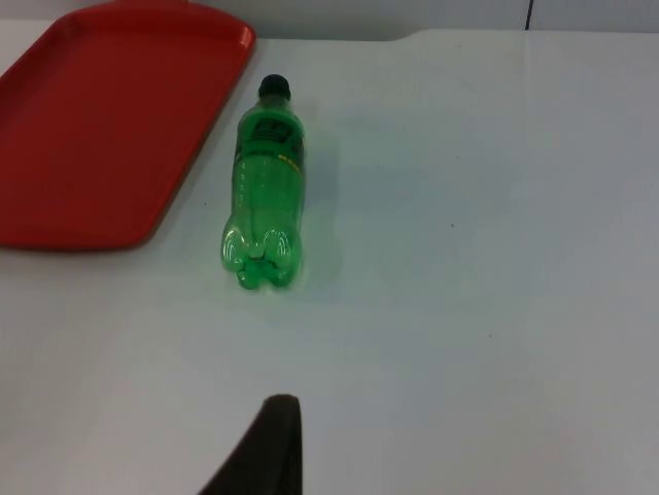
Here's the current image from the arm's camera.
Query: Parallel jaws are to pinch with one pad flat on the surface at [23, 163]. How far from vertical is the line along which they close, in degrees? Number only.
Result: 0
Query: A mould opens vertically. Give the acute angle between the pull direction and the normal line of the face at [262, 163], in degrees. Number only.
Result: 9
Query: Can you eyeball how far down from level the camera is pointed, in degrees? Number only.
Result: 48
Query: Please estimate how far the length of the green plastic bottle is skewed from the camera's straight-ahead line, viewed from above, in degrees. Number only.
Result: 5
